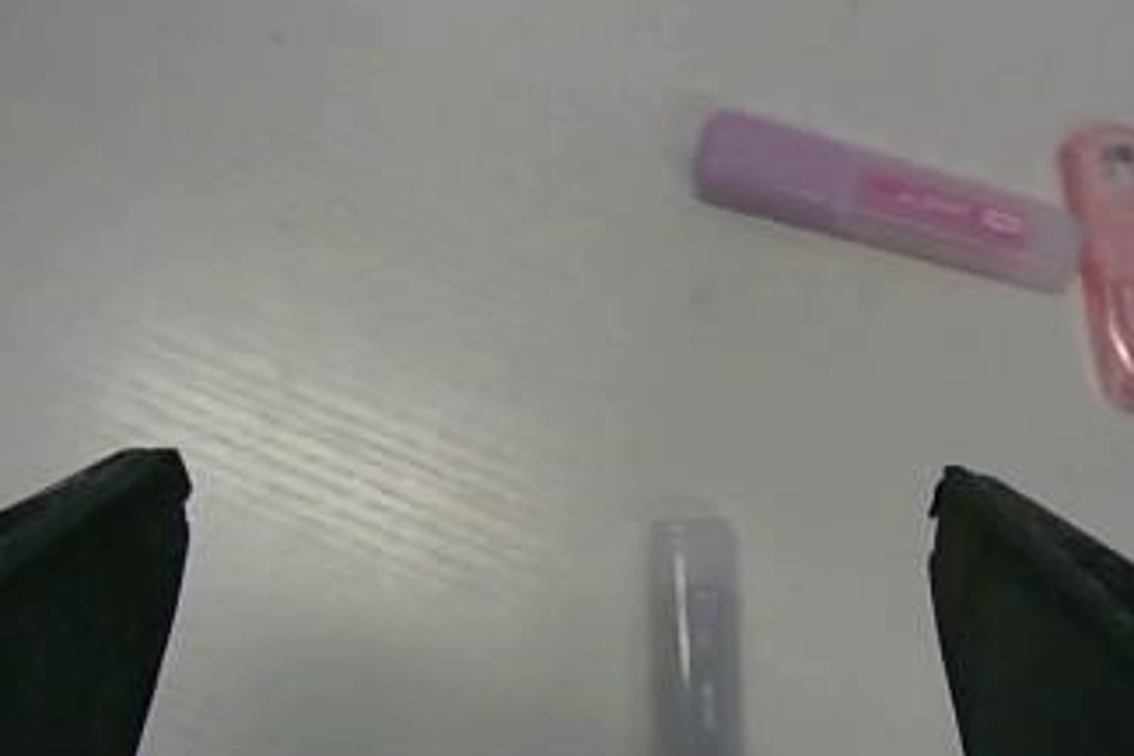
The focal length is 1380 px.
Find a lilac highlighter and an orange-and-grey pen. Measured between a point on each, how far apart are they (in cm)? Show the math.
Lilac highlighter: pixel (880, 201), depth ≈ 39.3 cm
Orange-and-grey pen: pixel (698, 740), depth ≈ 37.0 cm
Offset across the image ≈ 15.7 cm
Depth offset = 39.3 − 37.0 = 2.3 cm
Total distance = √(offset across the image² + depth offset²) = √(15.7² + 2.3²) = 15.9 cm
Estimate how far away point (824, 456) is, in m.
0.391
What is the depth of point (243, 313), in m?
0.374
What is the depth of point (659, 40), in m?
0.408
